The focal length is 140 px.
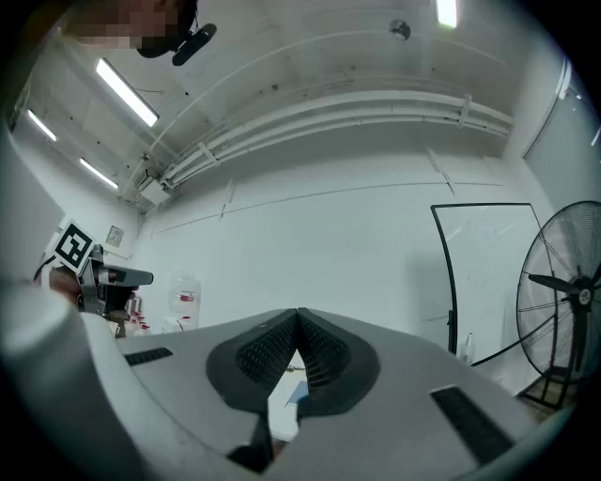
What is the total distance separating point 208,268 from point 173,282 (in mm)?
424

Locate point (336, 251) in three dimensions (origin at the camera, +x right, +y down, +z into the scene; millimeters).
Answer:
(284, 95, 1064)

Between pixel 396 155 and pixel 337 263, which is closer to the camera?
pixel 337 263

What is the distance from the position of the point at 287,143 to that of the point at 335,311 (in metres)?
2.316

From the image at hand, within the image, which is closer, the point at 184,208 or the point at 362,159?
the point at 362,159

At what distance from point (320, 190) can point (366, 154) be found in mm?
729

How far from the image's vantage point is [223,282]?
1288mm

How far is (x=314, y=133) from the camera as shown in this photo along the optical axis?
1884mm

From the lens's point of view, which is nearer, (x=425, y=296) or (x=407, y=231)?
(x=425, y=296)

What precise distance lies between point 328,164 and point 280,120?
0.736 m

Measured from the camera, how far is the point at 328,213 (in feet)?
4.008

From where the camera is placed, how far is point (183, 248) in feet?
5.842

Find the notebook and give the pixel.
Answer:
(297, 394)

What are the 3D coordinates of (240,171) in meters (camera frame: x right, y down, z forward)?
(-0.946, -1.089, 2.067)

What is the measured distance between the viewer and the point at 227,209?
5.718 feet

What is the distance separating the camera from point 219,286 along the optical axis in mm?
1291

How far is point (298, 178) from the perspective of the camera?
154.5 centimetres

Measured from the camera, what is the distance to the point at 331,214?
47.55 inches
